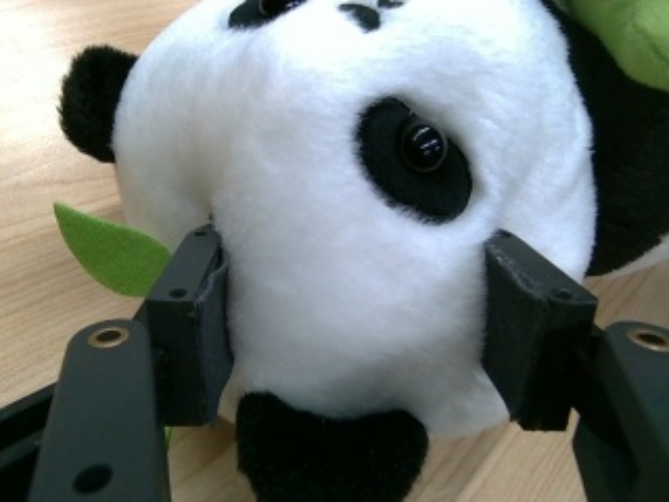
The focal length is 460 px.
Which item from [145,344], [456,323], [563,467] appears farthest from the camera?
[563,467]

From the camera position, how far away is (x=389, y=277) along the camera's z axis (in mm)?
94

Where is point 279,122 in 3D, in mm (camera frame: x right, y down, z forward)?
(-11, -26, 92)

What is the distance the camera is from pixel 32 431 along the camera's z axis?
0.064 metres

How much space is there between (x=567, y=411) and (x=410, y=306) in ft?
0.107

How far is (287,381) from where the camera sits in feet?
0.291

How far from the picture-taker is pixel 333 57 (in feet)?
0.305

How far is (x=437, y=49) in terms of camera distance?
96mm

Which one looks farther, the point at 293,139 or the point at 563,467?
the point at 563,467

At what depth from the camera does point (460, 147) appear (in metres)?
0.100

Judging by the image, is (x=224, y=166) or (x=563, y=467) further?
(x=563, y=467)

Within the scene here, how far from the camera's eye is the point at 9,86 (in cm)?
18.0

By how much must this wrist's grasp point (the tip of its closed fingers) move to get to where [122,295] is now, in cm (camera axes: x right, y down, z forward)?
(-6.9, 0.7, 2.7)

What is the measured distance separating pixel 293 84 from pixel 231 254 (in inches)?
1.43

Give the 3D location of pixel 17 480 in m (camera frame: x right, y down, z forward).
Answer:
(-0.043, 0.031, 0.058)

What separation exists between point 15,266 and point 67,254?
16 millimetres

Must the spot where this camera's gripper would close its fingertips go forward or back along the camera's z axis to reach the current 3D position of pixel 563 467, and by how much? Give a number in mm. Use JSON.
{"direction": "forward", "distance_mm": 39}

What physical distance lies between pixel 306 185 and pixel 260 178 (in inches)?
0.41

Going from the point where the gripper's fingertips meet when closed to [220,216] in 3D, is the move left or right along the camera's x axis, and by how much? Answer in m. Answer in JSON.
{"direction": "left", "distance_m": 0.024}

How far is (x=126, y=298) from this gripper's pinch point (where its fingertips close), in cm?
7.4

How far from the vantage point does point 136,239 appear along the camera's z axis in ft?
0.399

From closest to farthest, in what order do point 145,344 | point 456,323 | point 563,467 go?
point 145,344 → point 456,323 → point 563,467

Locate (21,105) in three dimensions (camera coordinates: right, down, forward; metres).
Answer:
(-0.128, -0.060, 0.176)

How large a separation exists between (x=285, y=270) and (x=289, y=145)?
2.6cm

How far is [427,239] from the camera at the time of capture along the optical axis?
96 mm

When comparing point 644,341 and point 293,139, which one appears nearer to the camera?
point 644,341

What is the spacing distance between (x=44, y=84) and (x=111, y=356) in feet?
0.583
